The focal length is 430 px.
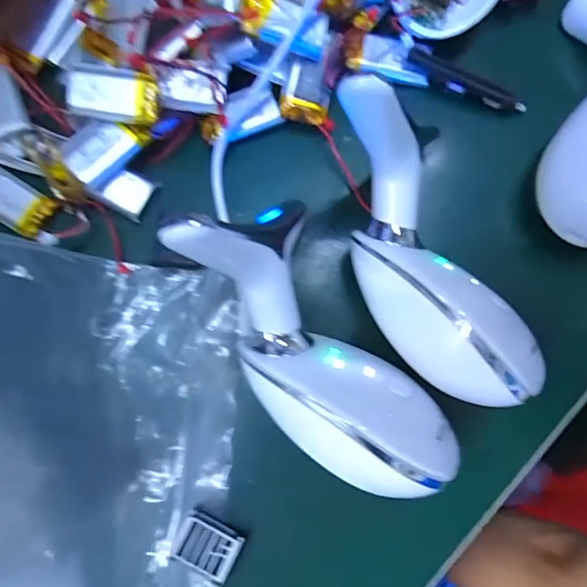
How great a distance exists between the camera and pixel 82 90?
17.6cm

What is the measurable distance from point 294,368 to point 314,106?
0.395 ft

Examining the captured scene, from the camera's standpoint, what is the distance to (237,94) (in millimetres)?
197

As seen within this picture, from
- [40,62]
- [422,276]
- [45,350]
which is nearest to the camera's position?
[422,276]

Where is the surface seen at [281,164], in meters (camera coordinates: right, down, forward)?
(-0.006, -0.063, 0.211)

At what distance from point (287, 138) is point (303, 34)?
0.143ft

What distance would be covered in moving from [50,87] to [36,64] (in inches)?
0.42

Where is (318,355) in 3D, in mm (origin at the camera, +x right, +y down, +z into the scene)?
(9, 22, 154)

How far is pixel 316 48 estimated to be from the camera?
0.612 ft

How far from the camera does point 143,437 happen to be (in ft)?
0.586

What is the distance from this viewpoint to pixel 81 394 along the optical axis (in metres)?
0.177

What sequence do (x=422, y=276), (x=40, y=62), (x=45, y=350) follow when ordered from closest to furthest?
(x=422, y=276), (x=45, y=350), (x=40, y=62)

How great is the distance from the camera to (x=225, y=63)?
0.189 m

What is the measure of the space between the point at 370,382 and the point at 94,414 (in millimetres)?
113

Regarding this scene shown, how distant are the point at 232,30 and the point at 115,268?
0.111 m

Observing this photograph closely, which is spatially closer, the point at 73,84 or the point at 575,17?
the point at 73,84

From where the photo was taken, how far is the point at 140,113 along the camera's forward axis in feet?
0.576

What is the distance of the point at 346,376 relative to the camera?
0.148m

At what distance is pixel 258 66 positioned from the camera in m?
0.191

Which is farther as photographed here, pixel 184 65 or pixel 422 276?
pixel 184 65

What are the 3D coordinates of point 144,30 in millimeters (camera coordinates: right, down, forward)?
(-66, -116, 190)

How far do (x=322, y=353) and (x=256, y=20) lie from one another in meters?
0.138
